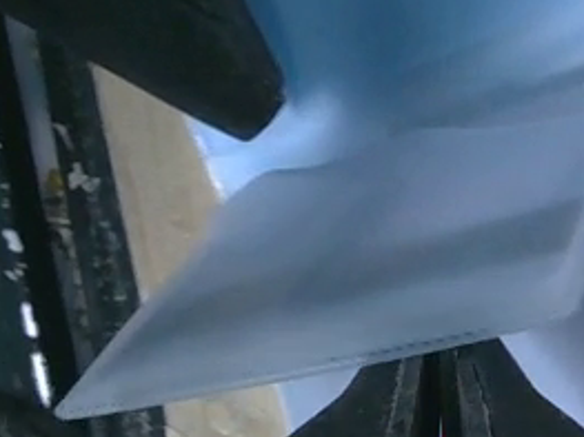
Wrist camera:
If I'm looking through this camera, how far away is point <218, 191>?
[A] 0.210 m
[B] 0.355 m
A
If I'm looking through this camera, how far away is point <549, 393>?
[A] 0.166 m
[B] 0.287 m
A
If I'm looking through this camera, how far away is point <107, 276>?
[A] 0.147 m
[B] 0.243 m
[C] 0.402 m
B
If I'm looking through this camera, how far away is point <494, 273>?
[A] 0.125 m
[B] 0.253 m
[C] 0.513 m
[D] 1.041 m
A
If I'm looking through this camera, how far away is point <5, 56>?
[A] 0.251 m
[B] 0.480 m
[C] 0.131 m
A
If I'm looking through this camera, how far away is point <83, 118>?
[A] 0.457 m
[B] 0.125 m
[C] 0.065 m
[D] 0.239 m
D
